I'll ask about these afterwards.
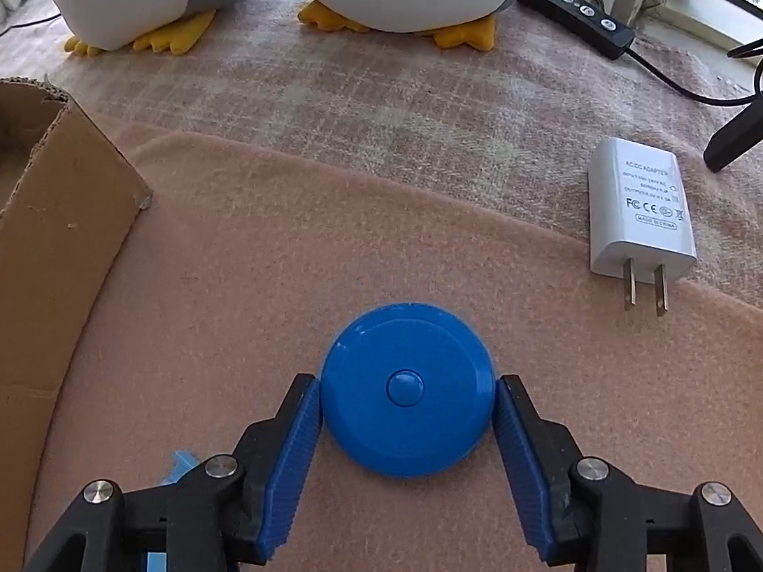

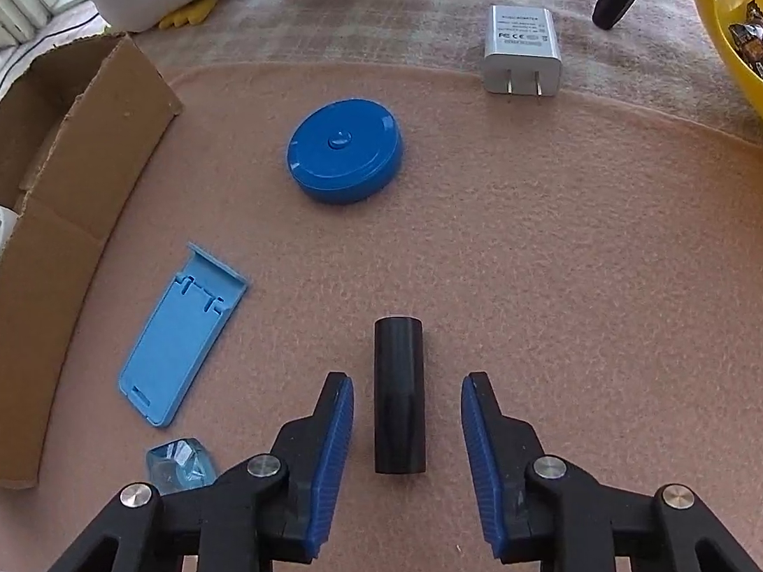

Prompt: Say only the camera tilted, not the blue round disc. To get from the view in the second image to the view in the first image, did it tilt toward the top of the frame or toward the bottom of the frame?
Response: toward the top of the frame

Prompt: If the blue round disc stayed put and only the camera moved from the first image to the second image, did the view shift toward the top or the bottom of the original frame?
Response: the bottom

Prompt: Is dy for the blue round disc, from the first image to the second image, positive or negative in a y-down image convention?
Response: negative

